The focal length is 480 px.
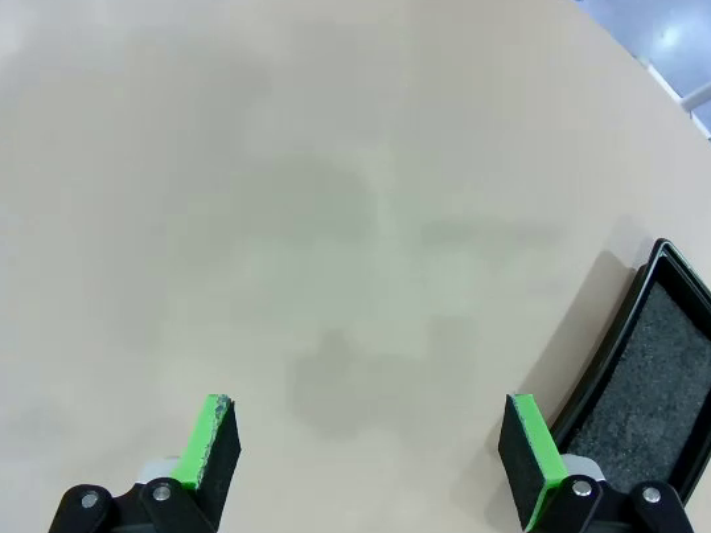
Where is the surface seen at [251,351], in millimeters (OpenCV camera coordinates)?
(-55, 45, 246)

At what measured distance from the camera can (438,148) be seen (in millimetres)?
281

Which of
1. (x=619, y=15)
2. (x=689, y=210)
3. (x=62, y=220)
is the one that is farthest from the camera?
(x=619, y=15)

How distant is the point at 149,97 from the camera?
0.836 feet

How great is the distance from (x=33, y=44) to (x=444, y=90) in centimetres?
28.1

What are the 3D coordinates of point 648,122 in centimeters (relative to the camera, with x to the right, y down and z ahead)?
(23.5, -11.6, 32.0)

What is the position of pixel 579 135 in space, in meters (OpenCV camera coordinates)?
(0.158, -0.093, 0.303)

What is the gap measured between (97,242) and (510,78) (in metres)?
0.283

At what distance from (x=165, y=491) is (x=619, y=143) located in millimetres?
353

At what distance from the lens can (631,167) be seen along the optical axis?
0.308 metres

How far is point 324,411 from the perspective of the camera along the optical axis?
9.76 inches

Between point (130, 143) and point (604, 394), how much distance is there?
32.7cm

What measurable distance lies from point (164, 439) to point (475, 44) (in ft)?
1.037

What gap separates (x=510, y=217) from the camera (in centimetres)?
28.3

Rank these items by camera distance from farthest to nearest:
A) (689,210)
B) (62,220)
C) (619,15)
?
(619,15), (689,210), (62,220)

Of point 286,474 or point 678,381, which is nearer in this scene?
point 286,474

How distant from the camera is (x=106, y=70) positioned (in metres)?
0.252

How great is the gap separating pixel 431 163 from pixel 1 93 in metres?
0.287

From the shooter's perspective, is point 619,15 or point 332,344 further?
point 619,15

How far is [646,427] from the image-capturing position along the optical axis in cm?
26.6

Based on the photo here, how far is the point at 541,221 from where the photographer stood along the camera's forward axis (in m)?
0.286

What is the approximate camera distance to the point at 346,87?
0.276 meters

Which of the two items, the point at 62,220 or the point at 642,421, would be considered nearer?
the point at 62,220
